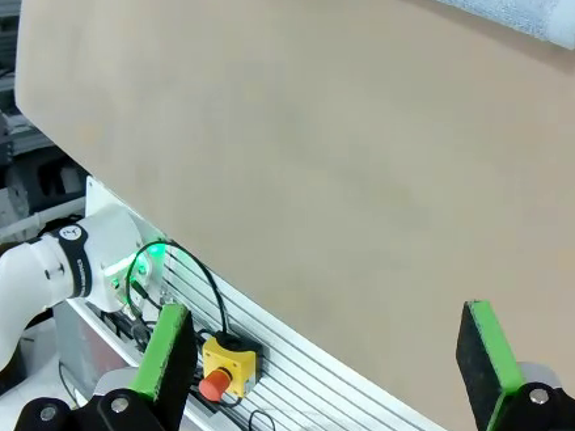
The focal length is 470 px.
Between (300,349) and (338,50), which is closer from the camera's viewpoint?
(338,50)

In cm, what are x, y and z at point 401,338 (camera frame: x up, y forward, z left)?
(-10.8, 39.8, -9.9)

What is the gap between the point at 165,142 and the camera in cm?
50.4

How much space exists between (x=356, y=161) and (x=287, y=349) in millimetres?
409

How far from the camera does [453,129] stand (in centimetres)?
32.0

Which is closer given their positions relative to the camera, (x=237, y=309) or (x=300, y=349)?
(x=300, y=349)

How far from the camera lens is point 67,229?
733mm

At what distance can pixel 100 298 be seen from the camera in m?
0.778

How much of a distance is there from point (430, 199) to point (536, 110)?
10.5 centimetres

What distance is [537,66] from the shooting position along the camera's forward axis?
0.271 meters

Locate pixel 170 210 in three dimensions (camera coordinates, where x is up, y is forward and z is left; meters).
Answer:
(0.005, 0.531, 0.133)

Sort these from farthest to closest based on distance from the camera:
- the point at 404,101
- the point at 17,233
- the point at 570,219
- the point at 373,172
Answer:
the point at 17,233 → the point at 373,172 → the point at 404,101 → the point at 570,219

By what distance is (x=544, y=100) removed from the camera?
27.5 centimetres

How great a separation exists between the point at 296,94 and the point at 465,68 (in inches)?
5.73

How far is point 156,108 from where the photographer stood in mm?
499

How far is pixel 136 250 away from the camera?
2.607 ft

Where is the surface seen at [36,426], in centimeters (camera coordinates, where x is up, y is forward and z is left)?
(-4.9, 9.1, 5.8)

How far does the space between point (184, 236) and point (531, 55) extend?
39.9 centimetres

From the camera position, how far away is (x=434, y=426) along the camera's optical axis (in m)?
0.575

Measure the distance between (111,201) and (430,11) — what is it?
692 millimetres

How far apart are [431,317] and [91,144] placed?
1.568 feet

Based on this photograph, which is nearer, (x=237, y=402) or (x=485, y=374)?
(x=485, y=374)

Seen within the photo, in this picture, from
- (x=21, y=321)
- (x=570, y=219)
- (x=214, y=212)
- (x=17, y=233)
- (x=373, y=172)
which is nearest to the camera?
(x=570, y=219)
